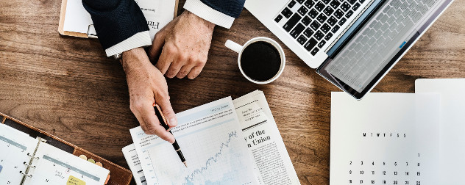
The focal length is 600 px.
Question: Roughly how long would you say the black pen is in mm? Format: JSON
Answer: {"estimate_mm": 120}

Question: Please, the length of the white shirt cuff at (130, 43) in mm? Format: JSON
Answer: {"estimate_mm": 82}

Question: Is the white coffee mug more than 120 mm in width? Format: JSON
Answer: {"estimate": false}

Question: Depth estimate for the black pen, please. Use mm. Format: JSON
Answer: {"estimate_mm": 1034}

